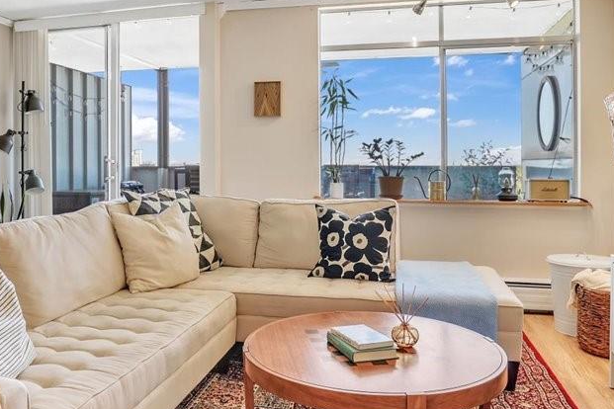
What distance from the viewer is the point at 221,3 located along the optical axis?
494 cm

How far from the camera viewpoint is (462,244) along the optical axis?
16.2ft

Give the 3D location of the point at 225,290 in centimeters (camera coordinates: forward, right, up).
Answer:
(307, -44, -45)

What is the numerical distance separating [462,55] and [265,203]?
236 centimetres

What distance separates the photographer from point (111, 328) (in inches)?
90.8

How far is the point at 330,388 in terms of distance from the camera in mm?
1855

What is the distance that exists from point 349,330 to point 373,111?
125 inches

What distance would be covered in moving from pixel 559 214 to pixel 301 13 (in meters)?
2.64

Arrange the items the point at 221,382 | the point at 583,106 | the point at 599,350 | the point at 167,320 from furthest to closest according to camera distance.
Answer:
the point at 583,106 > the point at 599,350 > the point at 221,382 > the point at 167,320

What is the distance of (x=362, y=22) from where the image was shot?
5.05 metres

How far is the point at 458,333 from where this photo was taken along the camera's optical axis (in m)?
2.50

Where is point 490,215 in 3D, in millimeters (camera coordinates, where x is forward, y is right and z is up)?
(4903, 1441, -78)

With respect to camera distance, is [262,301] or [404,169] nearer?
[262,301]

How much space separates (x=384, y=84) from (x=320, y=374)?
3606 mm

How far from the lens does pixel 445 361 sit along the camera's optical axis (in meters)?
2.15

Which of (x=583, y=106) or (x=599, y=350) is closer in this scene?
(x=599, y=350)

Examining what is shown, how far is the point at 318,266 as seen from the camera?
3.46 metres

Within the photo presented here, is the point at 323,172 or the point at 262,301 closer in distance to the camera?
the point at 262,301

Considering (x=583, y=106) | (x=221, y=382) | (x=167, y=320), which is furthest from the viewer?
(x=583, y=106)

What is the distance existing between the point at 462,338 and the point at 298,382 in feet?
2.74

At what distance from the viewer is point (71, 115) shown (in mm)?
5451

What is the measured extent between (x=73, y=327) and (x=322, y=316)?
1.08 metres

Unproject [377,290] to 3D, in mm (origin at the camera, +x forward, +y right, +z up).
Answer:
(3151, 350, -447)
